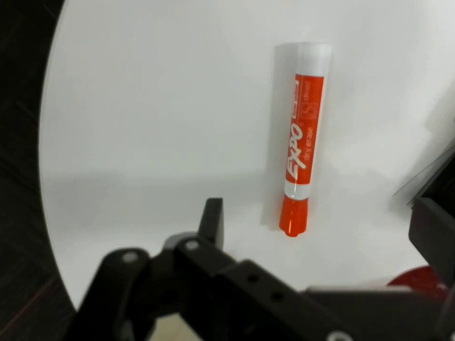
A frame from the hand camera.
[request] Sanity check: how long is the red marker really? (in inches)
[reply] 4.7 inches
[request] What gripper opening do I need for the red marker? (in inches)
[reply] 0.6 inches
